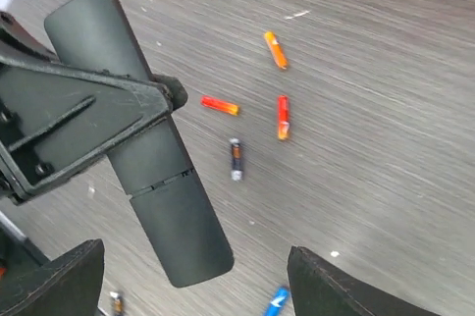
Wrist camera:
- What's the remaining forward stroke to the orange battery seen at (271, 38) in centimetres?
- approximately 29 centimetres
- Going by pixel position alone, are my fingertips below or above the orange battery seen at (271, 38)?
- below
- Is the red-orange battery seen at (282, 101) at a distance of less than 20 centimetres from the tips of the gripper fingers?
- no
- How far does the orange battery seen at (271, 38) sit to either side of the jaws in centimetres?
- right 7 centimetres
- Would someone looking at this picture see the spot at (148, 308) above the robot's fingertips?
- no
